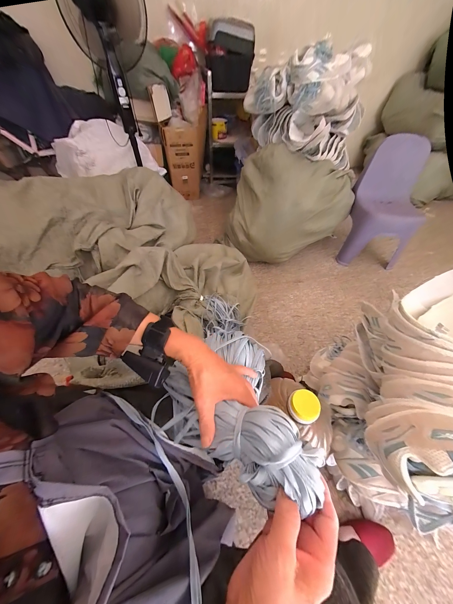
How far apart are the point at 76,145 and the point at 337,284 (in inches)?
71.31

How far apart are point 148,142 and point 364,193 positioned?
133.3 cm

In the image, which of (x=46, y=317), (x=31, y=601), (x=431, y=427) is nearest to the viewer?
(x=31, y=601)

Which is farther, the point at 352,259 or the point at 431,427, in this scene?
the point at 352,259

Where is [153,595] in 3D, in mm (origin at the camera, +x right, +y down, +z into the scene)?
(-82, 331, 228)

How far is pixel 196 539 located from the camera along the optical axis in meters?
0.299

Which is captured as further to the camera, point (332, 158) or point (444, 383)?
point (332, 158)

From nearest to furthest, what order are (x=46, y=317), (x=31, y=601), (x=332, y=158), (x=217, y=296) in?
(x=31, y=601)
(x=46, y=317)
(x=217, y=296)
(x=332, y=158)

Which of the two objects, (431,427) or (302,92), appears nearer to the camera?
(431,427)

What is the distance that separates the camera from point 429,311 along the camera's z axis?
41.8cm

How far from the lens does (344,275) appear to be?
1.180 meters

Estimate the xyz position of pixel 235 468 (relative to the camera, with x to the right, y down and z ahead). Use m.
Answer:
(0.029, 0.541, 0.654)

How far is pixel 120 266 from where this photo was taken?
611 millimetres

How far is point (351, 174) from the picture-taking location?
105.4 centimetres

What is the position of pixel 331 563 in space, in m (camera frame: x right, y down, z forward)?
(0.097, 0.241, 0.186)

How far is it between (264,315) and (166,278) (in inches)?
20.03

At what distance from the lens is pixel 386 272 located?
119.2 centimetres

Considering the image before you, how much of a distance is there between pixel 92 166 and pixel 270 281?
140.6 centimetres

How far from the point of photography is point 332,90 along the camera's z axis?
30.57 inches

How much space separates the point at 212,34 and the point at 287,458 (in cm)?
176.1

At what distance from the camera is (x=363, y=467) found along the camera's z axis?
45.9cm

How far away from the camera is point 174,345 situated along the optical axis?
288 millimetres

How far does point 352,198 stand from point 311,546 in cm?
136.4
